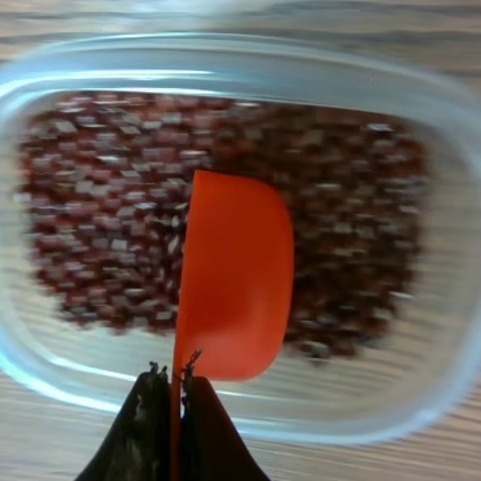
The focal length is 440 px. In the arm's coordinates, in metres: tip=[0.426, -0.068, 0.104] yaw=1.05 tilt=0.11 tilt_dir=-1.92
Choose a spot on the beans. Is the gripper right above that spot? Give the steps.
Beans: pixel (95, 201)
Where the gripper would land: (212, 211)
Error right in the image: about -0.040 m
Error up in the image: about 0.019 m
Image right, in the arm's axes = (cos(yaw), sin(yaw)) = (cos(1.05), sin(1.05)) = (0.498, 0.867)
Image up, in the arm's axes = (-sin(yaw), cos(yaw)) = (-0.867, 0.498)
Move = error right * image right + error up * image up = -0.040 * (0.498, 0.867) + 0.019 * (-0.867, 0.498) = (-0.036, -0.025) m
Goal = tip + move = (0.426, -0.068) + (-0.036, -0.025) = (0.390, -0.093) m
Length of the move = sqrt((-0.036)^2 + (-0.025)^2) = 0.044 m
Lined up (within 0.02 m)? 0.044 >= 0.02, so no
